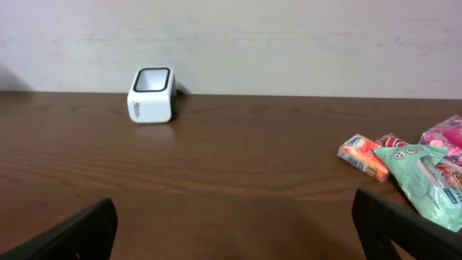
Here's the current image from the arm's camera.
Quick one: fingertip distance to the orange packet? 32.5 cm.
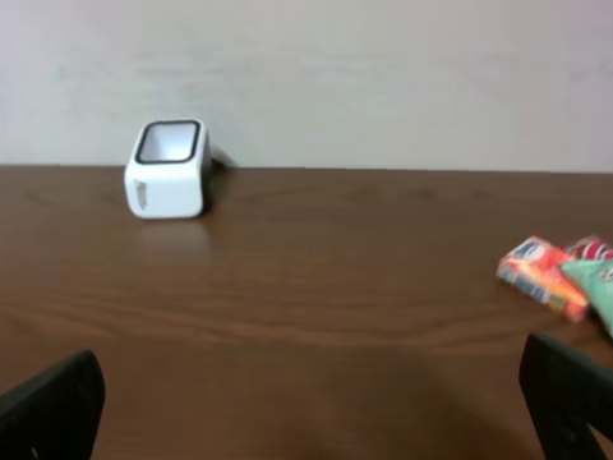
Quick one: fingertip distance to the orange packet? 32.7 cm.
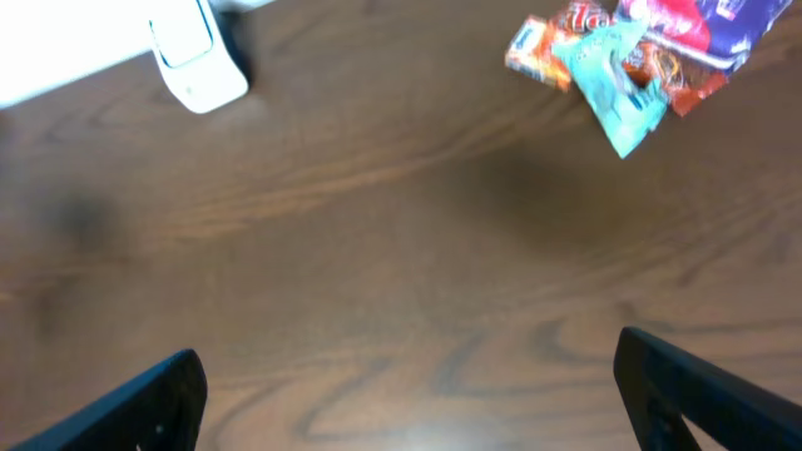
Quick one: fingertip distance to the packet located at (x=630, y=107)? 37.5 cm.
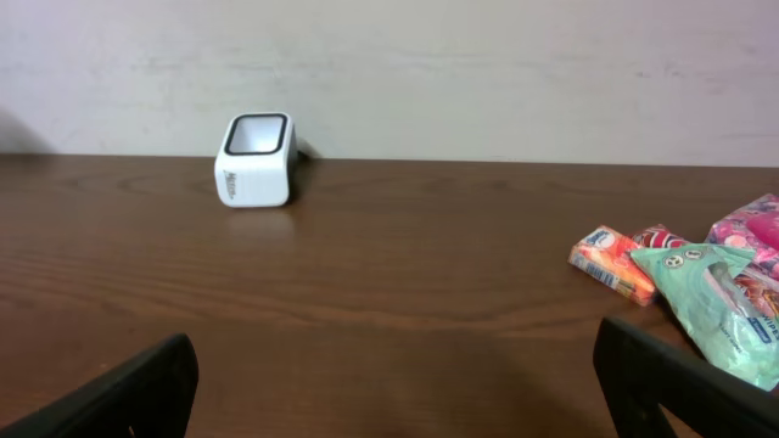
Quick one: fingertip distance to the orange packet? 32.5 cm.
